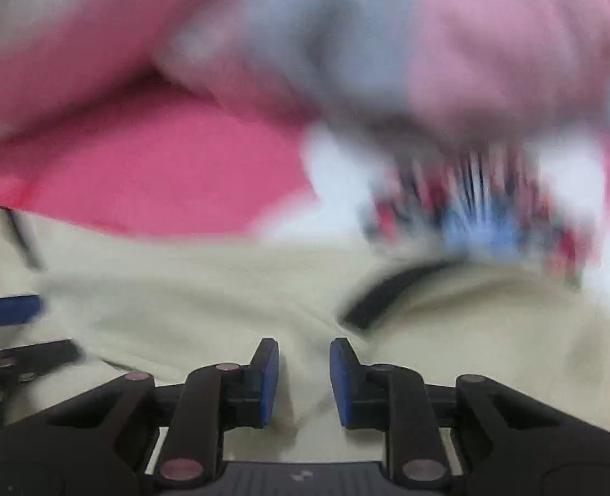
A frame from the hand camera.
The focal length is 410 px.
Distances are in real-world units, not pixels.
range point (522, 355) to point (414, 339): 5 cm
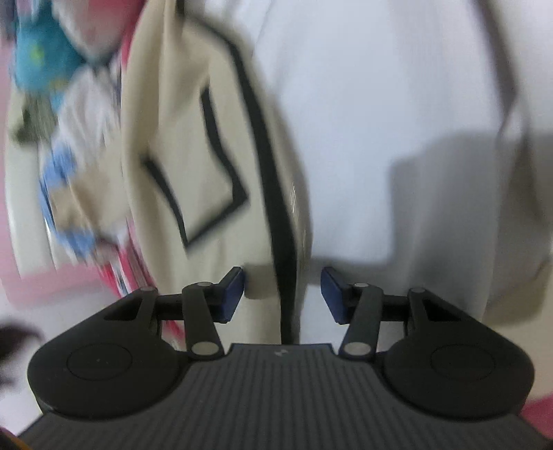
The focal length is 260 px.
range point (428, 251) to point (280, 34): 16 cm
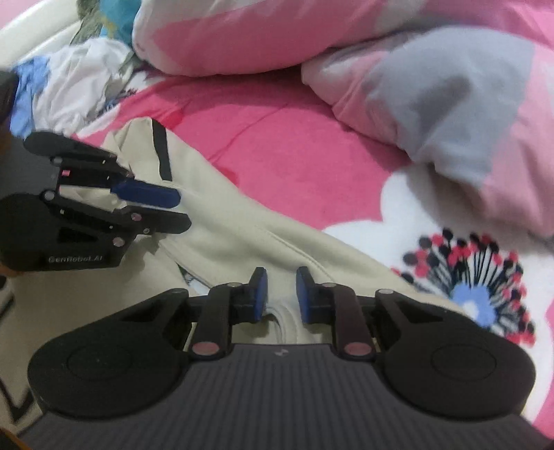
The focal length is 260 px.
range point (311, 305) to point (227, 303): 3 cm
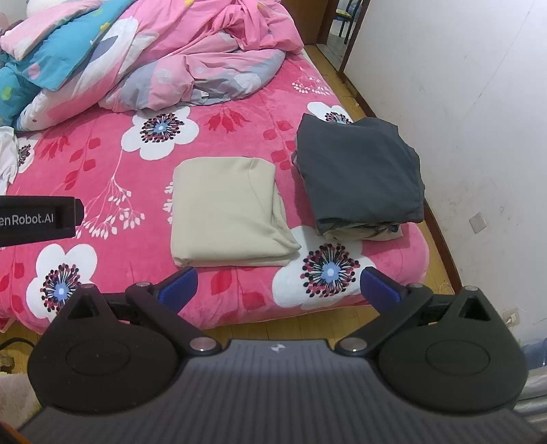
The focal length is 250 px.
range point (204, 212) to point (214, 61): 57 cm
